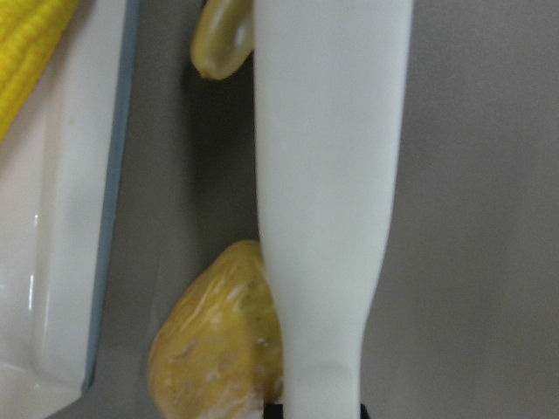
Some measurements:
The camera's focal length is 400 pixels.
Of pixel (x=226, y=293) and pixel (x=277, y=261), the shallower in depth is pixel (x=277, y=261).
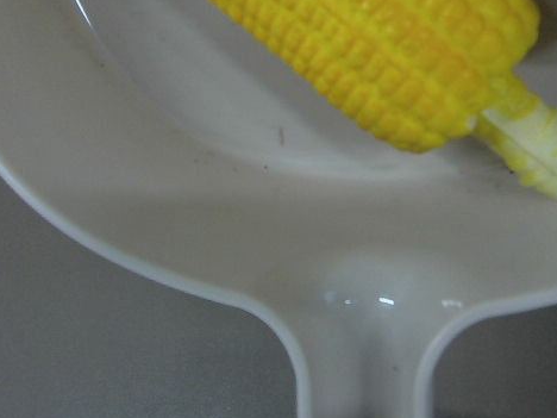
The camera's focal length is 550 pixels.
Of pixel (x=254, y=27) and pixel (x=43, y=248), the shallower in depth is pixel (x=254, y=27).
